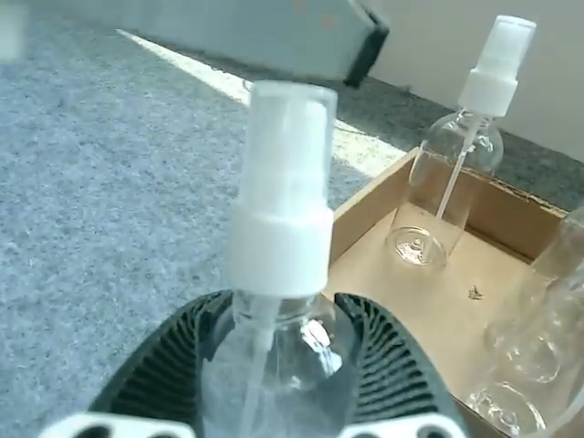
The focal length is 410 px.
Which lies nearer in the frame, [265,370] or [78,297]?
[265,370]

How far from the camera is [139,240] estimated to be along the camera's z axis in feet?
0.838

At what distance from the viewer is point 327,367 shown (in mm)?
96

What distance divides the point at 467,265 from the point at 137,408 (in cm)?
23.3

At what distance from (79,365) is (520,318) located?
237 millimetres

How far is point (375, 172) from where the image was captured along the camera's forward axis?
33.4cm

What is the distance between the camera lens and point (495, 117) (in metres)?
0.192

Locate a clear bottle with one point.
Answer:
(275, 378)

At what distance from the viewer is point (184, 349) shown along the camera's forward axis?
0.311 feet

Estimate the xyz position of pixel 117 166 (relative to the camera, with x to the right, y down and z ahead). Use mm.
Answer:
(-137, -39, 306)

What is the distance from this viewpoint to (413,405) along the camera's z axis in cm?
8.0

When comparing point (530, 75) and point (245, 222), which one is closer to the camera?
point (245, 222)

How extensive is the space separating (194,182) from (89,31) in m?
0.315

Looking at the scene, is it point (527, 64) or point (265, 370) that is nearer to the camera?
point (265, 370)

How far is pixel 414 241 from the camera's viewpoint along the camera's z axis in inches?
9.98

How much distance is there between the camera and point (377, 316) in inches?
4.19

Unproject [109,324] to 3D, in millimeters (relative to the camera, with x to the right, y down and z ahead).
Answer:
(-99, 54, 212)

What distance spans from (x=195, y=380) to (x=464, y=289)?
0.664 ft
